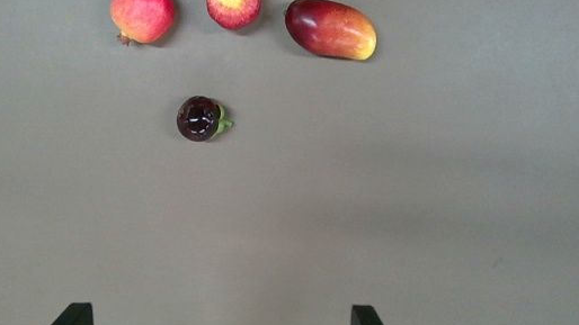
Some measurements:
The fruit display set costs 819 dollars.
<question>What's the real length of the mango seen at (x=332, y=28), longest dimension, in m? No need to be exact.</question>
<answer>It comes to about 0.12m.</answer>
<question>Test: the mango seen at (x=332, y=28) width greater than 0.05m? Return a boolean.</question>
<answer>true</answer>
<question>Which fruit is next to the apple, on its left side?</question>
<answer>The pomegranate.</answer>
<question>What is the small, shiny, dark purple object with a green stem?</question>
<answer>It is a small eggplant.</answer>
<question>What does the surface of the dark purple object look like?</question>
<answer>It is smooth and glossy, with bright reflections of light.</answer>
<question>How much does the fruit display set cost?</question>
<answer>The fruit display set costs 819 dollars.</answer>
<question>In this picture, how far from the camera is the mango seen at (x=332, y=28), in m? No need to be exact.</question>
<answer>Roughly 0.54m from the viewpoint.</answer>
